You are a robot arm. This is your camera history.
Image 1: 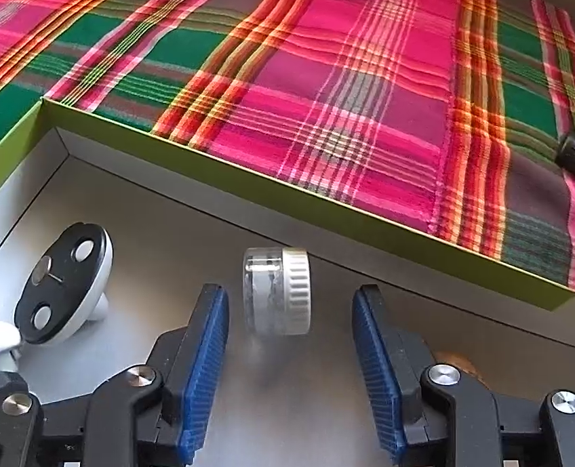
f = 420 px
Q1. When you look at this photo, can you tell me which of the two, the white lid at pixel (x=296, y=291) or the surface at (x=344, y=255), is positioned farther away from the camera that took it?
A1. The surface at (x=344, y=255)

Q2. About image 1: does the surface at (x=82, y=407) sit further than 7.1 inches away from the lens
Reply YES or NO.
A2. NO

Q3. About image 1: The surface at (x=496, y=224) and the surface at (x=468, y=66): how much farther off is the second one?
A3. 2.1 inches

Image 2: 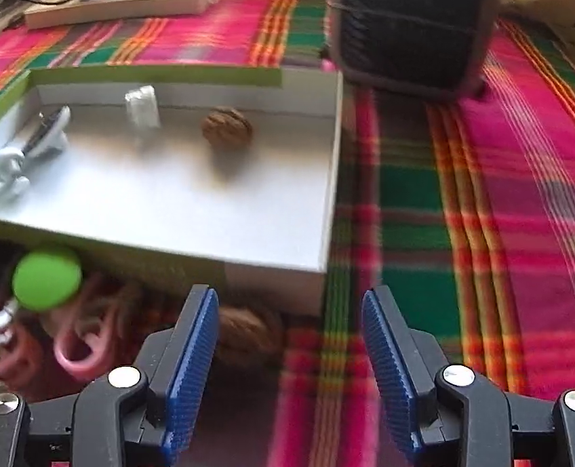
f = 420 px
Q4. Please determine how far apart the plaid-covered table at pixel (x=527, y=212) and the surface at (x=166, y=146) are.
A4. 8.7 inches

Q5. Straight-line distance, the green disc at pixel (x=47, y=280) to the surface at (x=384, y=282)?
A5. 5.7 inches

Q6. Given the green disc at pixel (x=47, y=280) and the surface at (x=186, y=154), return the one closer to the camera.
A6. The green disc at pixel (x=47, y=280)

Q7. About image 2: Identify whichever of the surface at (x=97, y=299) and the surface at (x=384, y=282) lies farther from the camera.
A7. The surface at (x=384, y=282)

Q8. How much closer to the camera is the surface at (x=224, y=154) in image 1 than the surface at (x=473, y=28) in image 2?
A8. 2.2 inches

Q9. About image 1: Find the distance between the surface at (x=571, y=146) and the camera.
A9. 6.9 inches

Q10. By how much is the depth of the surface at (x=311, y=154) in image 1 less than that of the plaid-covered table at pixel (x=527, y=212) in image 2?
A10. 1.7 inches

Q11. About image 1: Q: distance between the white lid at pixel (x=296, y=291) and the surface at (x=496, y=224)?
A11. 3.8 inches

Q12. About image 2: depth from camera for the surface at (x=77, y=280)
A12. 5.9 inches

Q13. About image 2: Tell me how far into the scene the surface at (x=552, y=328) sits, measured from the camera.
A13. 6.5 inches

